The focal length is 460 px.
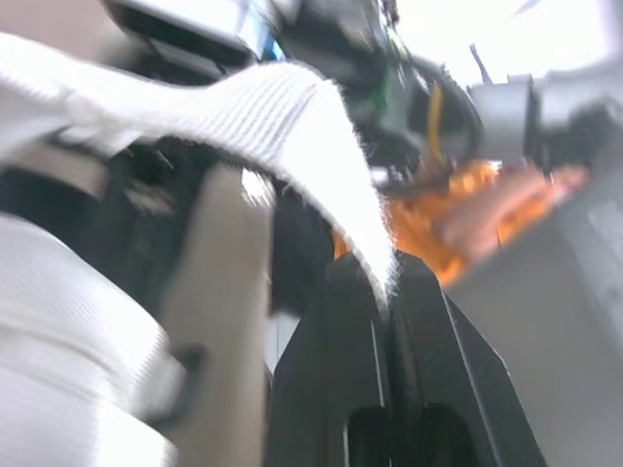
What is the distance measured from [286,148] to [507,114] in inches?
11.33

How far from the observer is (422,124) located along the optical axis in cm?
32.7

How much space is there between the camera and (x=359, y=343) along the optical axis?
2.49 inches

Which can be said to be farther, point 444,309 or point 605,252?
point 605,252

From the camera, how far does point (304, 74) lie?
3.10 inches

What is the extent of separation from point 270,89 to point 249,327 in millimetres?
186

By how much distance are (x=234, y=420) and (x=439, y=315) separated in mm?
164

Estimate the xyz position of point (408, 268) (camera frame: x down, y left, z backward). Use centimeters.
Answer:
(0.6, -1.6, -7.6)

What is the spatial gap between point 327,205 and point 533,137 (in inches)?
11.31

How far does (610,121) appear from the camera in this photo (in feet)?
0.913

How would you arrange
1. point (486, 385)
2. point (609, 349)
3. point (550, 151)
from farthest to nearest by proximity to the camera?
point (550, 151) → point (609, 349) → point (486, 385)

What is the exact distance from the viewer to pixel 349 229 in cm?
7.2

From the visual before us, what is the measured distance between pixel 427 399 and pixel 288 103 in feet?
0.159

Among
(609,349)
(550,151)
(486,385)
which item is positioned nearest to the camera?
(486,385)

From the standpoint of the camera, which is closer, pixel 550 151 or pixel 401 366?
pixel 401 366

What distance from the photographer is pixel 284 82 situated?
0.253 ft

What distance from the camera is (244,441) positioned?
0.203 m

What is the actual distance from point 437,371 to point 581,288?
0.220 m

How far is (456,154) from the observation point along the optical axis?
1.094ft

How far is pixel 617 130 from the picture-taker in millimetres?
273

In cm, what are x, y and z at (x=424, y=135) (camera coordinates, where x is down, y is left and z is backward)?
(-7.0, -8.1, -32.9)

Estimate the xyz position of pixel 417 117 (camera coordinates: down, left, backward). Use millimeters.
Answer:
(-82, -75, -324)

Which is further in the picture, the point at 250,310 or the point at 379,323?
the point at 250,310
